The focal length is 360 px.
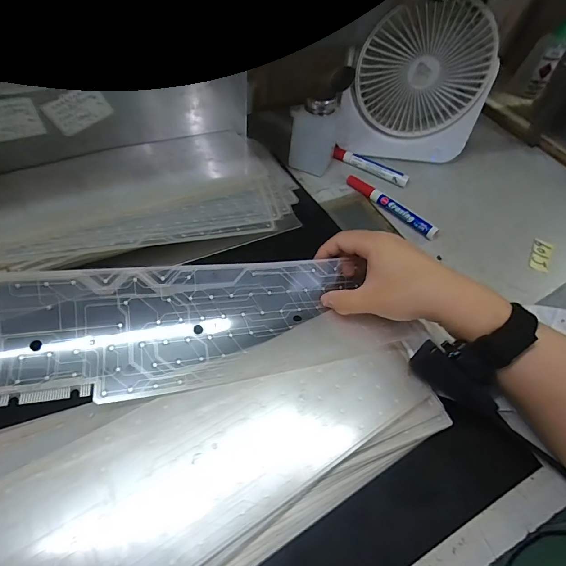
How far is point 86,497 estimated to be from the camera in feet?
0.795

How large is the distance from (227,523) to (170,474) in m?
0.051

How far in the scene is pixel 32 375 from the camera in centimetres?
27.4

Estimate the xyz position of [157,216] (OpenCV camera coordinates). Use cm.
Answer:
(-13.1, -7.0, 37.5)

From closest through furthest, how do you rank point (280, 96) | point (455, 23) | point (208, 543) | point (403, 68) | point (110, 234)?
point (208, 543), point (110, 234), point (455, 23), point (403, 68), point (280, 96)

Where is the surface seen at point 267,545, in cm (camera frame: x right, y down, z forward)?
(-1.0, 17.8, 24.3)

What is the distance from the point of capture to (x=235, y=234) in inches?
14.89

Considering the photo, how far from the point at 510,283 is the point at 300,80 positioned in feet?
1.570

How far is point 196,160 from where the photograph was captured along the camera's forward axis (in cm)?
43.3

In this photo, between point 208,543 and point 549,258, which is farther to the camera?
point 549,258

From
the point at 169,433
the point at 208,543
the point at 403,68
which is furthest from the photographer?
the point at 403,68

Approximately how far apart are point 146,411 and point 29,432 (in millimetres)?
86

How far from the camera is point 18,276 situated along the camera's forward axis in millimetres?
279

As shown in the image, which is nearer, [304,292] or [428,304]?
[428,304]

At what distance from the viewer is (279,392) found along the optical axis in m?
0.294

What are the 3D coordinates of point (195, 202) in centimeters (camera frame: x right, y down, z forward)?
(-9.6, -8.8, 39.1)

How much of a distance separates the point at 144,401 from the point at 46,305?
0.363 feet

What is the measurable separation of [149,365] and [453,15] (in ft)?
1.600

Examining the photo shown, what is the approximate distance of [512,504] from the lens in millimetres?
276

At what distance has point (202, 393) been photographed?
0.946ft

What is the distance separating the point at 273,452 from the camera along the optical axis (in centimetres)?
26.5

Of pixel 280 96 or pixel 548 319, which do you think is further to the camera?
pixel 280 96
